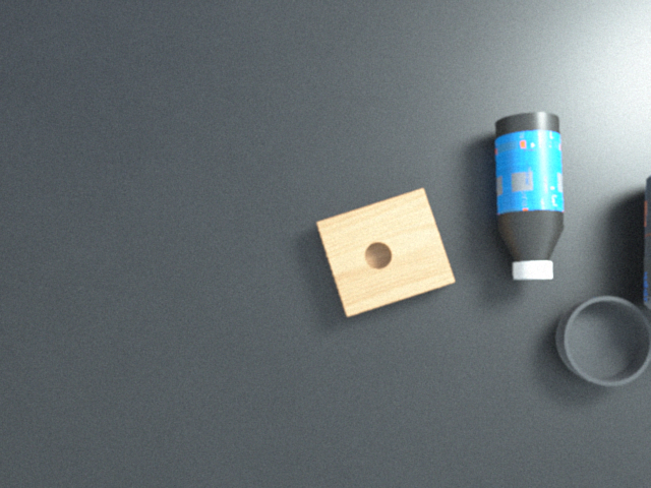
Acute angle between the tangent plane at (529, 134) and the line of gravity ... 77 deg
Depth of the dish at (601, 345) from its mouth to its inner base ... 2 centimetres
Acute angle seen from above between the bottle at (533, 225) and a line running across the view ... 89 deg
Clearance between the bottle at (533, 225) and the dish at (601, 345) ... 3 centimetres
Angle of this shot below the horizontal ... 85 deg
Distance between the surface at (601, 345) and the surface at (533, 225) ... 12 centimetres
